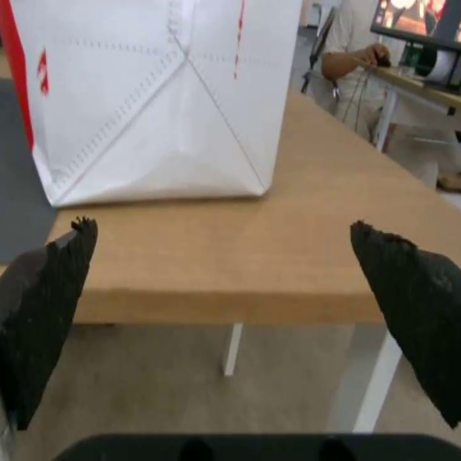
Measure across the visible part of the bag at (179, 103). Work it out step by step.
Real span ~ 22.4 cm
Edges: (20, 103), (285, 103)
Span in the image = 285 - 20 = 265 px
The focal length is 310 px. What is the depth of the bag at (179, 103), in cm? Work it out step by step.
Distance from the camera = focal length * real span / span in the image = 310 * 22.4 / 265 = 26.2 cm
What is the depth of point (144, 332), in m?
1.243
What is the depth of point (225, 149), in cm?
26.9
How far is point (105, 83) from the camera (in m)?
0.232
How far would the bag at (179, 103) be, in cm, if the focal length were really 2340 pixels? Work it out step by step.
Distance from the camera = focal length * real span / span in the image = 2340 * 22.4 / 265 = 197.8 cm
